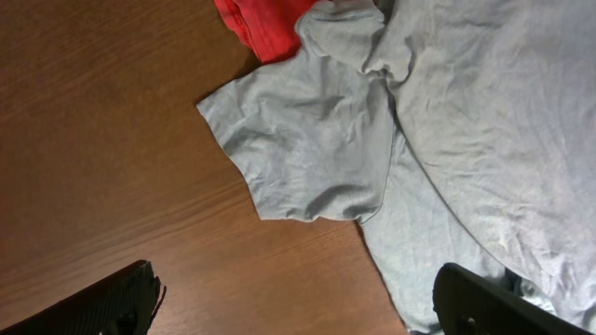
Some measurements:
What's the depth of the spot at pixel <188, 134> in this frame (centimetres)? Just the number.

30.3

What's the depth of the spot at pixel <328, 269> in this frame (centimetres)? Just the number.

35.2

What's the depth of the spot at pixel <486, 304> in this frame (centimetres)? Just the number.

7.1

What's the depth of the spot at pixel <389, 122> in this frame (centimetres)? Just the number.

28.5

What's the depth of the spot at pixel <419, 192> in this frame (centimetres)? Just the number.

31.7

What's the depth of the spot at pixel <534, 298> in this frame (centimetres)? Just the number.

35.1

